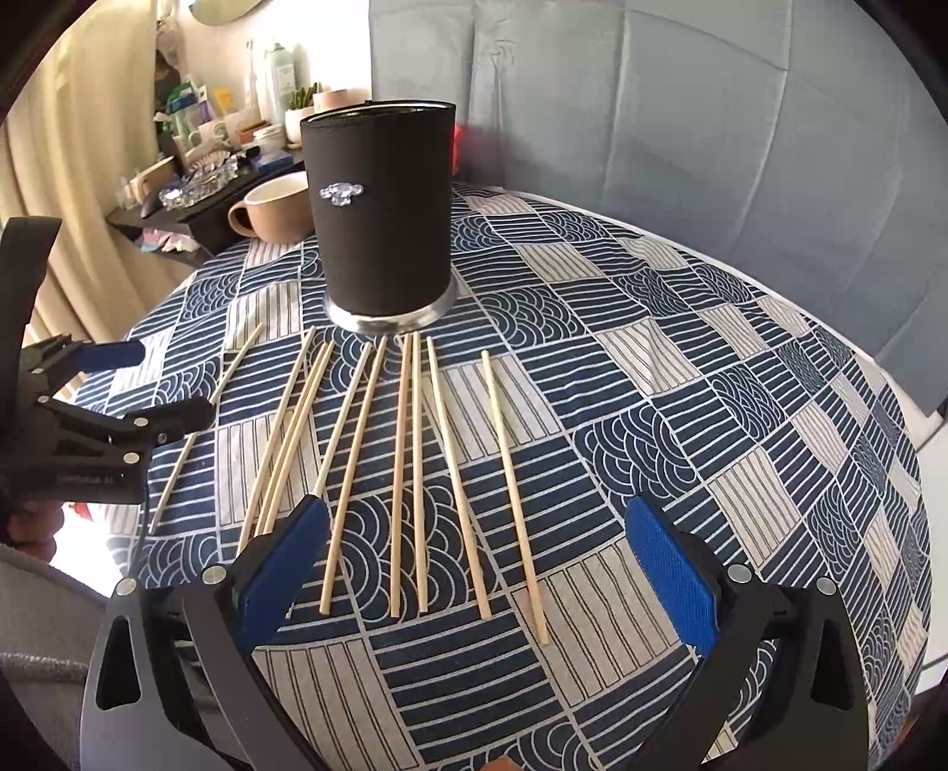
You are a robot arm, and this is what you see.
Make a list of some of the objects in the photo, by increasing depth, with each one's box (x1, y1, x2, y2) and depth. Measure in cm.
wooden chopstick: [319, 337, 387, 615], 16.7 cm
wooden chopstick: [255, 341, 334, 535], 17.0 cm
wooden chopstick: [411, 332, 428, 613], 17.5 cm
black cylindrical container: [302, 101, 455, 333], 18.2 cm
wooden chopstick: [238, 327, 316, 554], 18.4 cm
wooden chopstick: [427, 337, 492, 620], 18.5 cm
brown ceramic mug: [228, 171, 315, 244], 31.4 cm
black shelf: [106, 150, 305, 267], 31.9 cm
potted succulent plant: [284, 82, 321, 146], 43.0 cm

